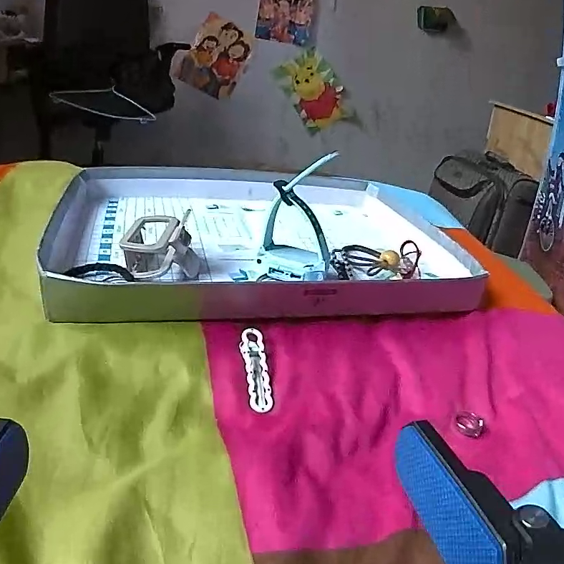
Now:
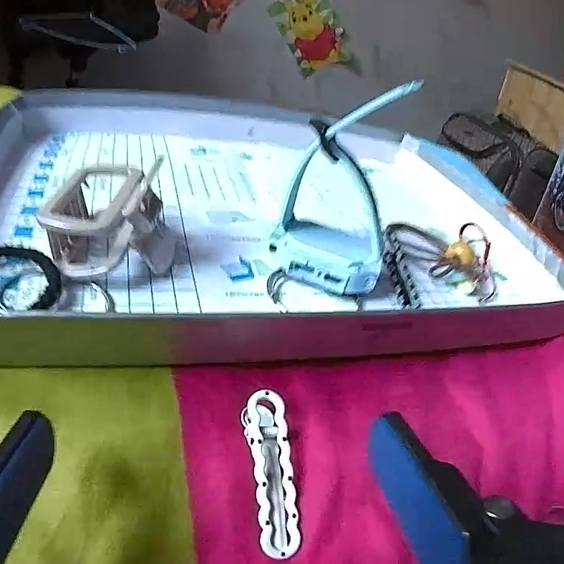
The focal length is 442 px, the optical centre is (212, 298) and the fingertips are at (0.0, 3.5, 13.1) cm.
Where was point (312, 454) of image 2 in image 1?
[281, 363]
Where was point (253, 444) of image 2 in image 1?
[245, 355]
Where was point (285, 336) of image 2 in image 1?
[262, 297]
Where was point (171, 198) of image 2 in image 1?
[196, 237]
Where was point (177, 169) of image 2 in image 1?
[198, 219]
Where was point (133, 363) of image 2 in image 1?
[177, 318]
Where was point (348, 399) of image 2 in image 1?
[306, 338]
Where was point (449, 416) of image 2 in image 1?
[376, 353]
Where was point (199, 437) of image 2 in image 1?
[215, 352]
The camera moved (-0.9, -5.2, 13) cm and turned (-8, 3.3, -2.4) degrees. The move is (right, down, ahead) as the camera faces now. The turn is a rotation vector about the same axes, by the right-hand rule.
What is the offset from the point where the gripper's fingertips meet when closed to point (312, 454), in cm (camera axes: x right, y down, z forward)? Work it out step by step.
Same point in image 1: (281, 363)
Lens distortion: noticeable, but triangulation still works here
Without the rotation = (281, 363) rotated by (8, -3.3, 2.4) degrees = (253, 303)
Parallax in y = 303 - 454 = -151 px
Pixels from centre = 303 - 298 = 5 px
Depth = (focal length * move down - pixels from centre * move ahead) / parallax = (442 * (-5.2) - 5 * 13) / (-151) = (-2298.4 - 65) / (-151) = -2363.4 / (-151) = 15.7 cm
Right of the camera: about 3.8 cm
Down from the camera: about 5.9 cm
From the fingertips = (right, down, depth) - fingertips = (3.8, 5.9, 15.7) - (0.0, 3.5, 13.1) = (3.8, 2.4, 2.6) cm
Between the fingers? no
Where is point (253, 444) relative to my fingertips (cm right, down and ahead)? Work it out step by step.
Same point in image 1: (245, 355)
Lens distortion: small
Without the rotation = (245, 355) rotated by (8, -3.3, 2.4) degrees = (218, 294)
Parallax in y = 294 - 444 = -150 px
Pixels from centre = 294 - 298 = -4 px
Depth = (focal length * move down - pixels from centre * move ahead) / parallax = (442 * (-5.2) - (-4) * 13) / (-150) = (-2298.4 - (-52)) / (-150) = -2246.4 / (-150) = 15.0 cm
Right of the camera: about 1.5 cm
Down from the camera: about 5.2 cm
From the fingertips = (right, down, depth) - fingertips = (1.5, 5.2, 15.0) - (0.0, 3.5, 13.1) = (1.5, 1.7, 1.9) cm
Between the fingers? no
